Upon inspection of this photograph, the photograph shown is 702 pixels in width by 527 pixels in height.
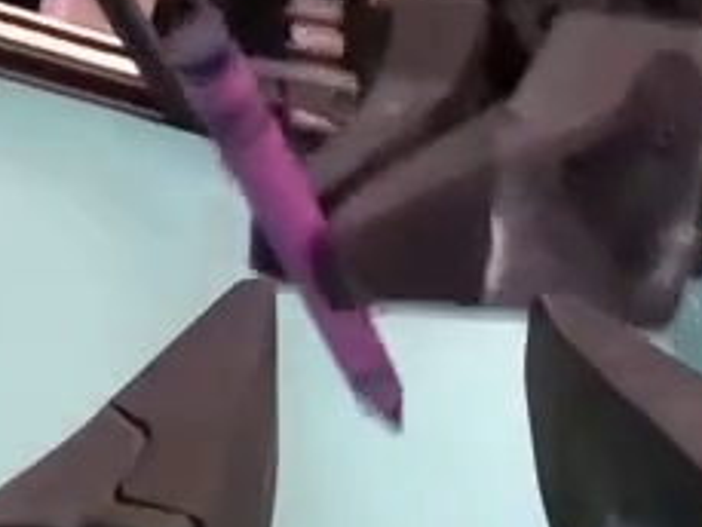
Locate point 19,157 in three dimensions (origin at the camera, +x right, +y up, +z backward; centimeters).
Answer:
(-20.2, 6.5, -59.5)

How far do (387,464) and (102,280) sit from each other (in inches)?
6.98

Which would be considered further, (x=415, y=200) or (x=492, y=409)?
(x=492, y=409)

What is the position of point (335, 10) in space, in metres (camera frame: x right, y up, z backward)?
(-0.004, 0.066, -0.255)

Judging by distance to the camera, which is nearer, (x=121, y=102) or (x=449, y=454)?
(x=449, y=454)

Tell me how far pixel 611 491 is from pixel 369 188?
77 millimetres

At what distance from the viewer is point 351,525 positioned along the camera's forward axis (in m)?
0.459

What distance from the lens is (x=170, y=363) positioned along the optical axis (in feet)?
0.273

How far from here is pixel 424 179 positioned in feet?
0.513

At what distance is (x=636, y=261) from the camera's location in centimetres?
18.8

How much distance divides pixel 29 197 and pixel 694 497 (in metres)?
0.537

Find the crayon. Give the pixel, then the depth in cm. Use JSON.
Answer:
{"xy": [243, 145], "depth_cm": 13.3}

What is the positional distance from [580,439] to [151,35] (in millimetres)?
593

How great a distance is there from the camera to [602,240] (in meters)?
0.184

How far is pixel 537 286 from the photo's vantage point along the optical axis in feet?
0.590

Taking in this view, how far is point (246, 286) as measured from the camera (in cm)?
10.3

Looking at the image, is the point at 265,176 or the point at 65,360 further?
the point at 65,360

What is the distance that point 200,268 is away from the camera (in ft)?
1.883
